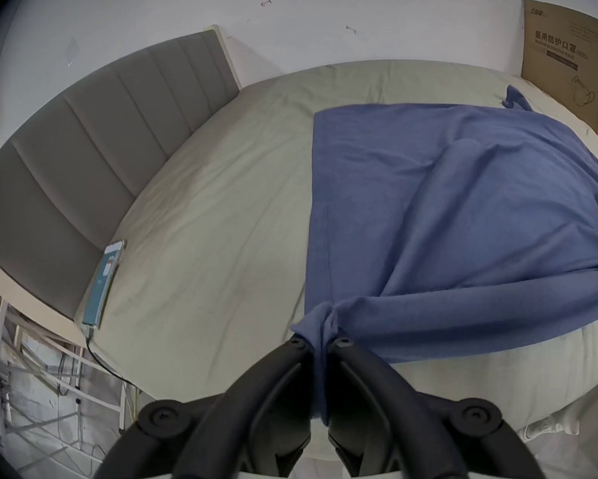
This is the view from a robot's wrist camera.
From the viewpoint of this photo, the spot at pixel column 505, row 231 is 15.1 cm away.
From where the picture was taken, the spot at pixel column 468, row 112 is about 27.7 cm away.
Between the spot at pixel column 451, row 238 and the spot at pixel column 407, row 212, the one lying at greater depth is the spot at pixel column 407, row 212.
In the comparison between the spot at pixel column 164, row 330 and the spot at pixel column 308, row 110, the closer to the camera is the spot at pixel column 164, row 330.
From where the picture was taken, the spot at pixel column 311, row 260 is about 19.7 cm away.
